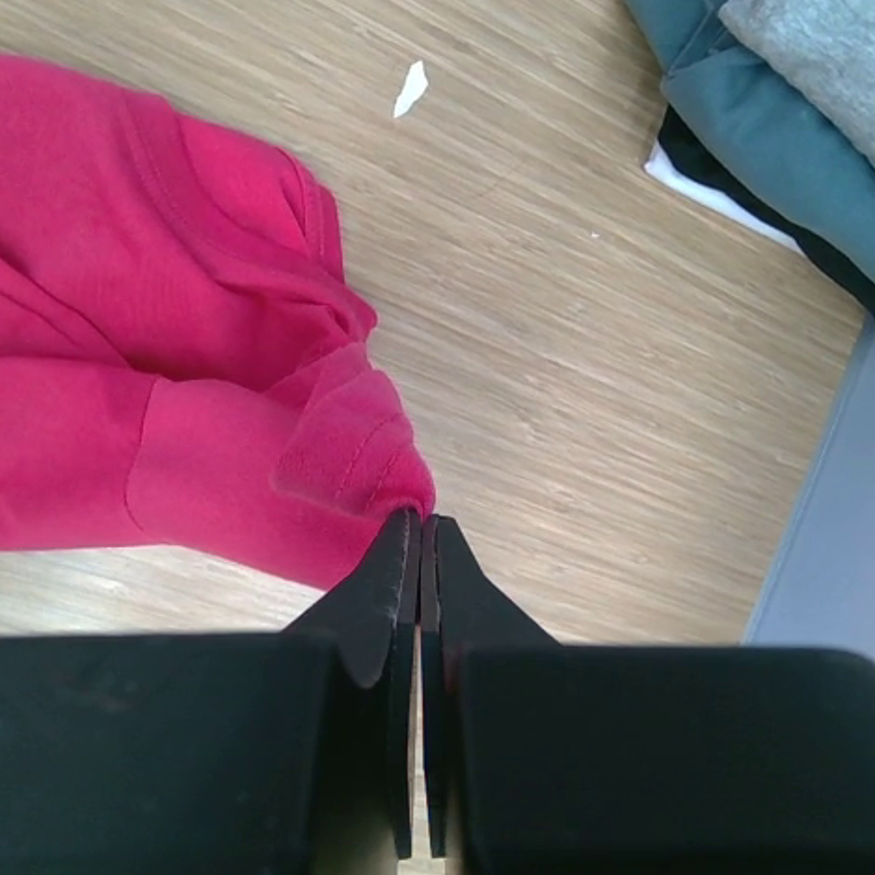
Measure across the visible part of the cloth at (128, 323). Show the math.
Actual size ≈ 18.6 cm
Edge pixels: (111, 544), (147, 95)
Apparent size = sqrt((147 - 111)^2 + (544 - 95)^2) = 450 px
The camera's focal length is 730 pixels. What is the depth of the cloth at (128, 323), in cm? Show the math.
Depth = focal length * actual size / apparent size = 730 * 18.6 / 450 = 30.2 cm
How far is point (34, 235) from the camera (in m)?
0.30
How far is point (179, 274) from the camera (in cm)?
30.2
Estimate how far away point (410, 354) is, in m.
0.36
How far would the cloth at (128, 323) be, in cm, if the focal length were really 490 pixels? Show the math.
Depth = focal length * actual size / apparent size = 490 * 18.6 / 450 = 20.3 cm
